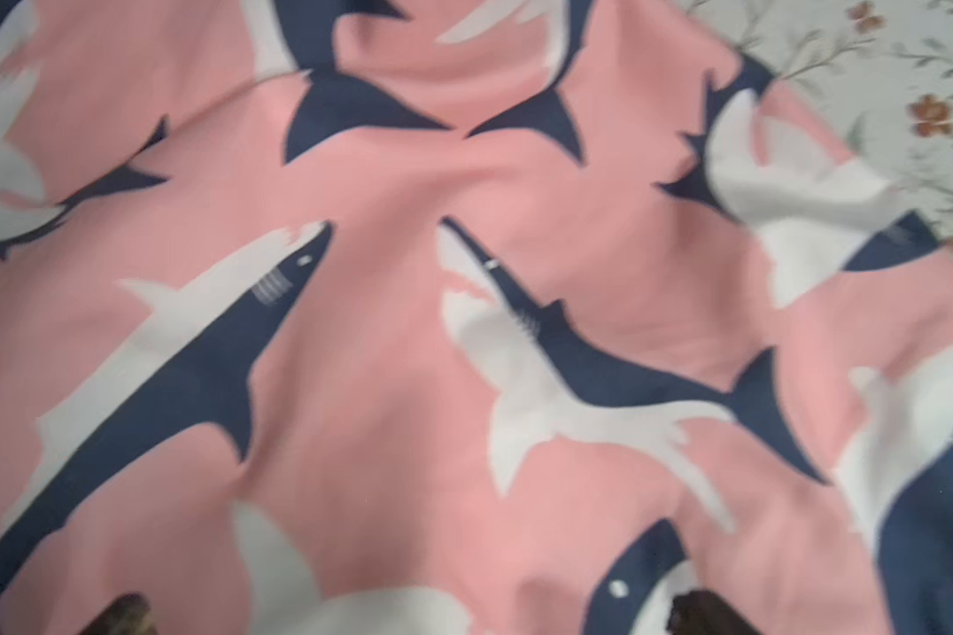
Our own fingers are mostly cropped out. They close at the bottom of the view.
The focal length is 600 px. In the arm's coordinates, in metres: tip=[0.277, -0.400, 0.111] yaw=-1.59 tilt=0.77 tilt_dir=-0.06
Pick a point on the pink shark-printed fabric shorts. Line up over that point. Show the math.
Pink shark-printed fabric shorts: at (245, 261)
Going straight down, the gripper lands at: (396, 564)
Error right in the image ≈ -0.048 m
Error up in the image ≈ 0.081 m
Image right, in the arm's axes = (cos(yaw), sin(yaw)) = (cos(-1.59), sin(-1.59)) = (-0.019, -1.000)
Image up, in the arm's axes = (-sin(yaw), cos(yaw)) = (1.000, -0.019)
Move = error right * image right + error up * image up = -0.048 * (-0.019, -1.000) + 0.081 * (1.000, -0.019) = (0.082, 0.046) m
New position = tip + move = (0.277, -0.400) + (0.082, 0.046) = (0.359, -0.354) m
Length of the move = sqrt(0.082^2 + 0.046^2) = 0.094 m
Lined up before moving (within 0.02 m)? 0.094 >= 0.02, so no
